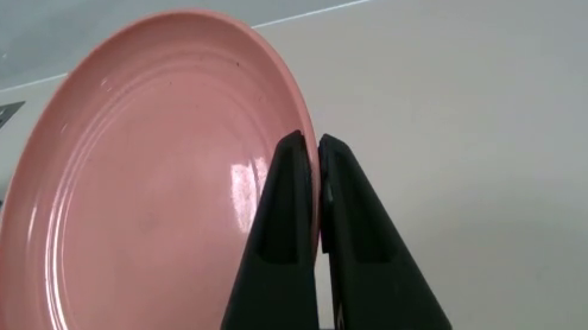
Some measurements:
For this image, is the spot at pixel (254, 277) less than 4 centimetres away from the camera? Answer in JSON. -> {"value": false}
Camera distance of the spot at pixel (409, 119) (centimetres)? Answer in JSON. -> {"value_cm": 39.4}
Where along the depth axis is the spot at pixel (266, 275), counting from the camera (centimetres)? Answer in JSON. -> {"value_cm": 7.4}
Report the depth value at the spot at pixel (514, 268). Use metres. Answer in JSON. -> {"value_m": 0.266}
